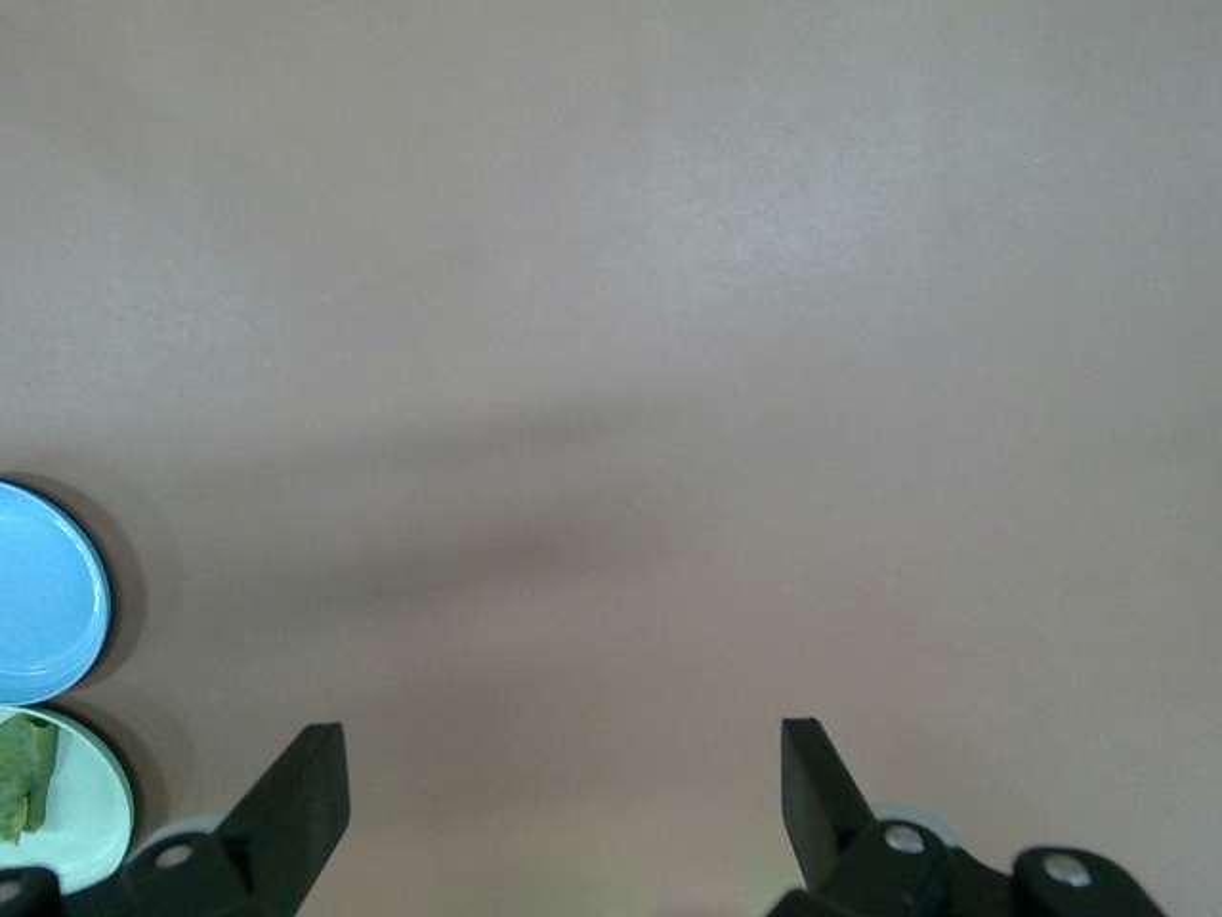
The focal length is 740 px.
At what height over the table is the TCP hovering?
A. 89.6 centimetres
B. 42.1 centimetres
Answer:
B. 42.1 centimetres
